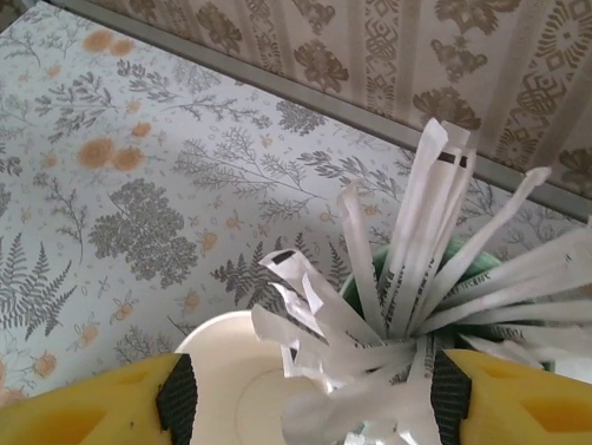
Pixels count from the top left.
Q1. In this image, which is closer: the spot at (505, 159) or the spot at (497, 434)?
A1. spot at (497, 434)

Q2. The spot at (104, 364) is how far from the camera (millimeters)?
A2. 404

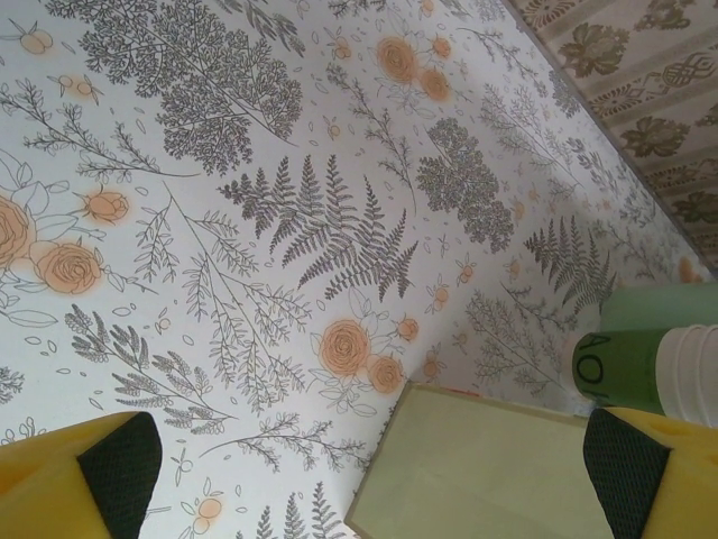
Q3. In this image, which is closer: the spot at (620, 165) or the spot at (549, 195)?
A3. spot at (549, 195)

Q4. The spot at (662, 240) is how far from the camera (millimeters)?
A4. 566

